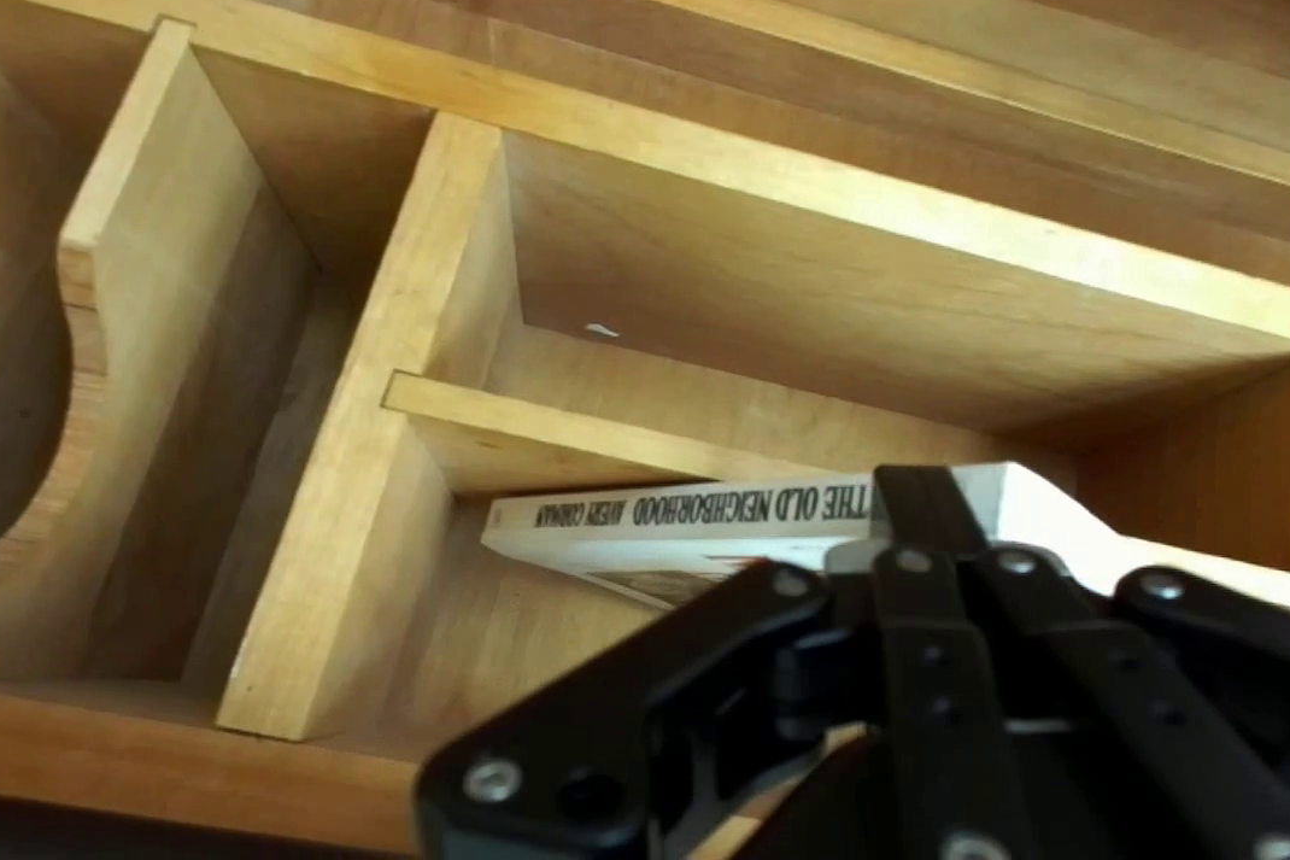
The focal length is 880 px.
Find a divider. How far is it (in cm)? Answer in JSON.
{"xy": [363, 532], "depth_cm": 20.1}
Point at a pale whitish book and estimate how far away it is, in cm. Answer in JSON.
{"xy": [658, 542], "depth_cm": 22.8}
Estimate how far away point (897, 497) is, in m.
0.153
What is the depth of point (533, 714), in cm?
9.4
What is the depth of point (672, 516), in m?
0.227
